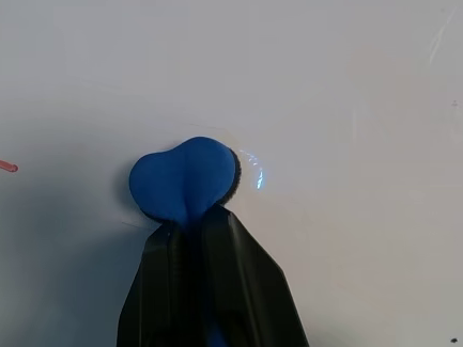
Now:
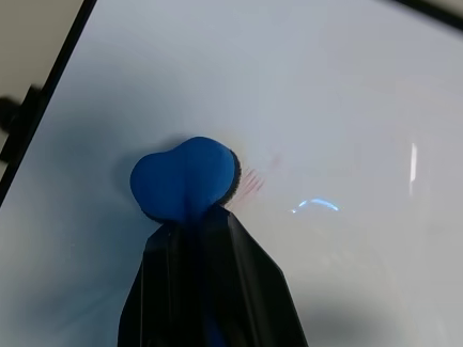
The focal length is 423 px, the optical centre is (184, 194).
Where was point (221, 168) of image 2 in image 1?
moved
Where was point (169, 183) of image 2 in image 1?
moved
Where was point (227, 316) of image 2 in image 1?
on the gripper
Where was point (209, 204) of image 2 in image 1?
on the gripper
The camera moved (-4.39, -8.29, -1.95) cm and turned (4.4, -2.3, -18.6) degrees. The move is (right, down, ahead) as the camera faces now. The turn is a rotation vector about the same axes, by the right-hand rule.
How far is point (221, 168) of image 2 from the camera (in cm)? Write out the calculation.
In image 1: it moved, so can't triangulate
Depth by eye ≈ 13.0 cm
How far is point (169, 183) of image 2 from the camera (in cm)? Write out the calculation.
In image 1: it moved, so can't triangulate
Depth by eye ≈ 13.4 cm
